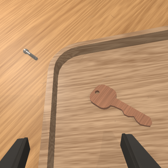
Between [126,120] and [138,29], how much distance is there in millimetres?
115

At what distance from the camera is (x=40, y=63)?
181mm

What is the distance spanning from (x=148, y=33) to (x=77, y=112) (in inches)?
4.12

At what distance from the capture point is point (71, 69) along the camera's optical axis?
0.534ft

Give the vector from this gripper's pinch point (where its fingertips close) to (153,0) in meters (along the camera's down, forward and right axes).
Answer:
(-0.151, 0.109, 0.099)

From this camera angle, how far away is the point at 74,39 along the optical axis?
0.195 meters

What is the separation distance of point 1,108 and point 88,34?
0.133 m

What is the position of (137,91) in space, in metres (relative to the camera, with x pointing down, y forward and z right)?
(0.006, 0.136, 0.047)

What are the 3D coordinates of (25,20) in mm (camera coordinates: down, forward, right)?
(-103, 243, -95)

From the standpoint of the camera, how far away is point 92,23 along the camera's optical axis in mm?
205

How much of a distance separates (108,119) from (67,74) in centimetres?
6.4

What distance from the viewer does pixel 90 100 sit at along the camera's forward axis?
0.445 ft

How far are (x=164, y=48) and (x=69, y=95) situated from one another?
10.6cm

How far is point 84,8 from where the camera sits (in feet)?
0.755

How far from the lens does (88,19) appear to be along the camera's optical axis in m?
0.213

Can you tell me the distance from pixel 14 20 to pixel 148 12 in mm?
202

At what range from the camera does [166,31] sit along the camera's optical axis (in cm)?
15.4

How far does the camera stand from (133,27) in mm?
187

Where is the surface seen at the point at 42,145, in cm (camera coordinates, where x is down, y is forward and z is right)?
(4.5, 11.0, -3.0)
